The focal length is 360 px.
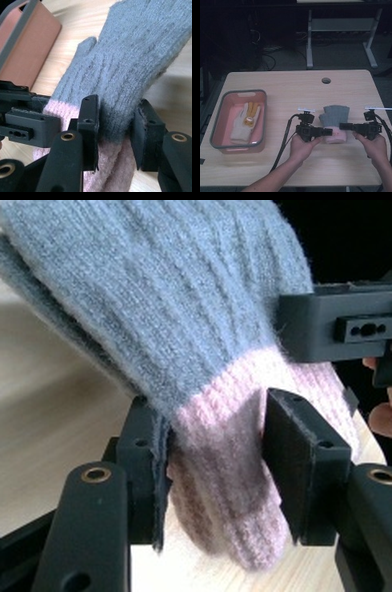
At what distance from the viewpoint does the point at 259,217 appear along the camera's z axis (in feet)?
0.448

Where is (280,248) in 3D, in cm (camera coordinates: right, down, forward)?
(3.2, -5.6, 13.6)

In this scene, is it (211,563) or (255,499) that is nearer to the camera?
(255,499)

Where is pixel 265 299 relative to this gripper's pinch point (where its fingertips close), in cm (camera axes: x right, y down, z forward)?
(1.7, -4.1, 0.7)

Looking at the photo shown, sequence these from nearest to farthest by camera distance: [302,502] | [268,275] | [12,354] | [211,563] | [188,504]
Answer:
[302,502] → [188,504] → [268,275] → [12,354] → [211,563]

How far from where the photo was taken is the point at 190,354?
8.8cm

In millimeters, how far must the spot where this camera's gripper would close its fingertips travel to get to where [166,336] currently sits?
38

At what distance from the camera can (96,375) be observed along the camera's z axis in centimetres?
17.9

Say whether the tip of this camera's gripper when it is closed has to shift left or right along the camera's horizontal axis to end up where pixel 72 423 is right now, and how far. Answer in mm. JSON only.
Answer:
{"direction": "left", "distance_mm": 63}

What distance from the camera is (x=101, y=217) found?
0.085m

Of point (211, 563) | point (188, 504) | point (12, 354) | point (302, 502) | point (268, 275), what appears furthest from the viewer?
point (211, 563)

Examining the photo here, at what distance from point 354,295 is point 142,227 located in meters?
0.074

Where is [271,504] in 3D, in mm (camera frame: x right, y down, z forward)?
(21, 30, 98)

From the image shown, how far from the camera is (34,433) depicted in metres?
0.148

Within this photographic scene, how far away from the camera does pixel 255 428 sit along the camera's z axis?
3.81 inches

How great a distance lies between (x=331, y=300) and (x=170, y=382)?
6.7 cm

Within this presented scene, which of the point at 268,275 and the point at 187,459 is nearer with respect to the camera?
the point at 187,459

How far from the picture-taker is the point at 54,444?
0.151 metres

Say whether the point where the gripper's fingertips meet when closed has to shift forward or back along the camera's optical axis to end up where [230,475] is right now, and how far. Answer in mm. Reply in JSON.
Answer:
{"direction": "back", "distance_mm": 23}

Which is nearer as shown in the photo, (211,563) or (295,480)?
(295,480)

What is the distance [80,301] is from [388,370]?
0.146 m

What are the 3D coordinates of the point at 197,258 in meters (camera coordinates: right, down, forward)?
(0.000, -0.037, 0.095)

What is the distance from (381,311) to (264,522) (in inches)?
3.33

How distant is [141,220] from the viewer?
0.090m

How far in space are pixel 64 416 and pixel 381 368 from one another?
0.487 feet

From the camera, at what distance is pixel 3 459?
0.447 ft

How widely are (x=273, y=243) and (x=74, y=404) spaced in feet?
0.361
